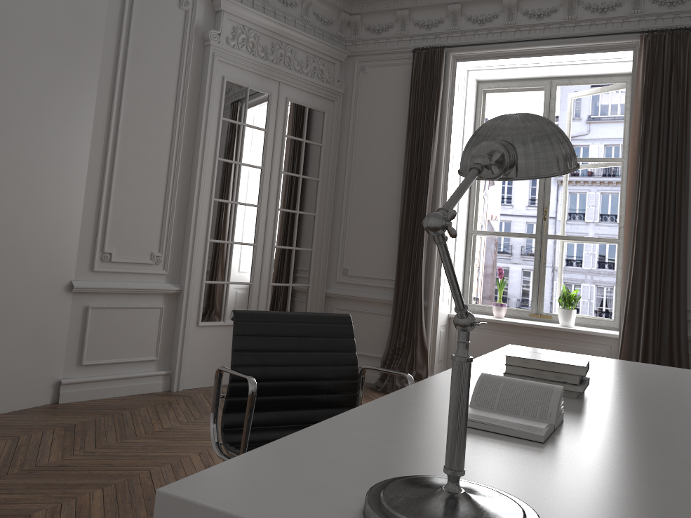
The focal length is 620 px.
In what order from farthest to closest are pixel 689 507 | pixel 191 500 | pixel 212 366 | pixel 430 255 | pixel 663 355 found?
pixel 430 255
pixel 212 366
pixel 663 355
pixel 689 507
pixel 191 500

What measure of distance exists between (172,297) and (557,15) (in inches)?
156

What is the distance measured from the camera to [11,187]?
149 inches

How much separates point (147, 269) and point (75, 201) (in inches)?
29.4

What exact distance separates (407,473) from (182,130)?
4094 mm

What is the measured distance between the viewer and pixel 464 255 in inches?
242

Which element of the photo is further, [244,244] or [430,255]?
[430,255]

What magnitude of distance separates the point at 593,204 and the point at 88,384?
6.67 metres

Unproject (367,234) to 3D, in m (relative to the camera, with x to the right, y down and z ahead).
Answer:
(0.21, -0.23, 5.92)

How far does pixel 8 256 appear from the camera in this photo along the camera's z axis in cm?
383

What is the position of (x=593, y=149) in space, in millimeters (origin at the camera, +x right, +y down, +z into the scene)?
(3385, -1489, 8351)

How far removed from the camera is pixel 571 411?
1845 mm

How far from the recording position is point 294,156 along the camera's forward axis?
5.61m

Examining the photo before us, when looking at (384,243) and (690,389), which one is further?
(384,243)

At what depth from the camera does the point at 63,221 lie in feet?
13.6

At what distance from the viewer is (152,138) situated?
4.62m

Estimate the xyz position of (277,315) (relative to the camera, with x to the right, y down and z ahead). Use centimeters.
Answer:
(-24, 20, 226)

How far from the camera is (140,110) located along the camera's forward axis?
4.53 meters

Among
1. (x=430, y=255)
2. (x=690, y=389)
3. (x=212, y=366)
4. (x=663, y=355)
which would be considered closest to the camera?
(x=690, y=389)

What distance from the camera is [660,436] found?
1.64 metres

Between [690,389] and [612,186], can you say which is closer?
[690,389]

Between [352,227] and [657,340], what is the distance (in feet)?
9.10

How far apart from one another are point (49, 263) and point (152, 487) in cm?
184
